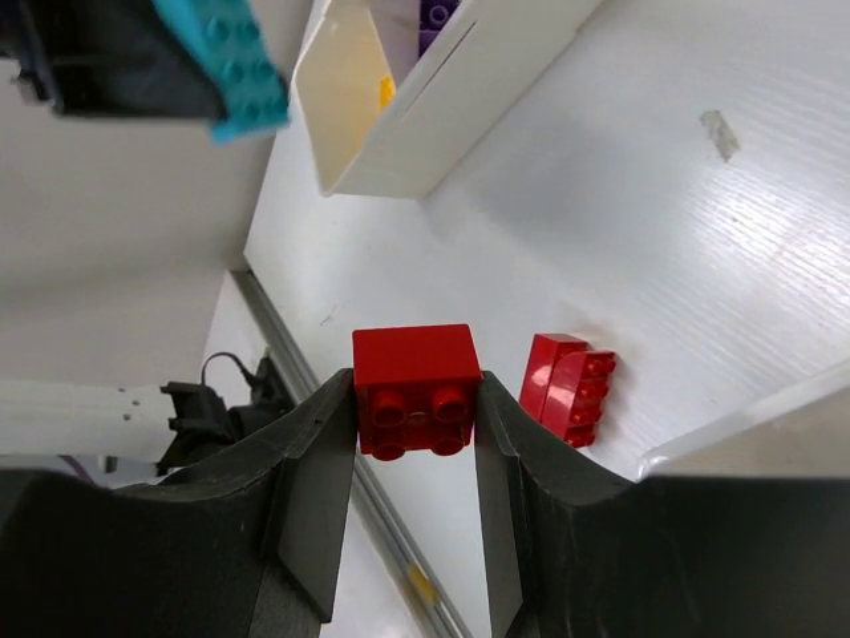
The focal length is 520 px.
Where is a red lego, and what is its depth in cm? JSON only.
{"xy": [417, 375], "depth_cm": 12.9}
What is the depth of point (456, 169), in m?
0.43
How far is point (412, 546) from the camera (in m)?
0.46
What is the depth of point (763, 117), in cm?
25.9
